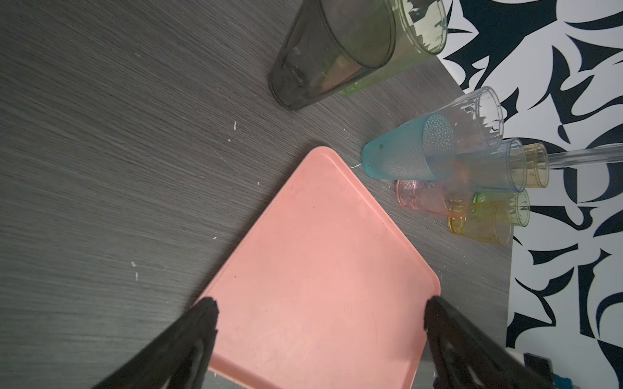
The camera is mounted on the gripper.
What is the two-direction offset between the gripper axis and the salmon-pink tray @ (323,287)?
right: 8 mm, down: 164 mm

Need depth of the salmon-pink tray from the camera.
around 300 mm

